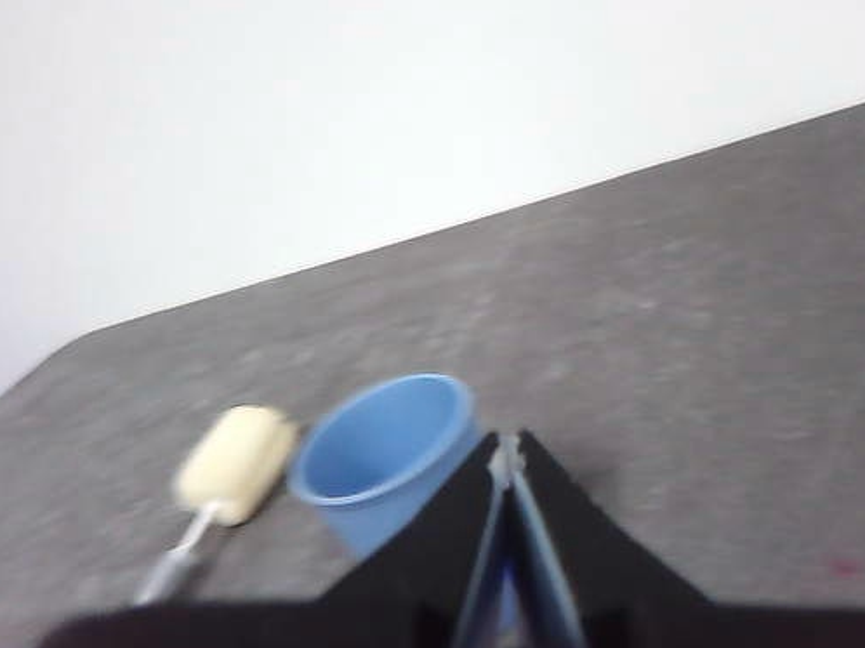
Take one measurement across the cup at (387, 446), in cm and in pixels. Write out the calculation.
Physical span ≈ 8.1 cm
Edges: (321, 514), (456, 378)
Apparent span = √((456 - 321)² + (514 - 378)²) = 192 px
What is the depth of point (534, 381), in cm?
52.9
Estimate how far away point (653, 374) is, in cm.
48.3
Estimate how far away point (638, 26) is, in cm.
71.8
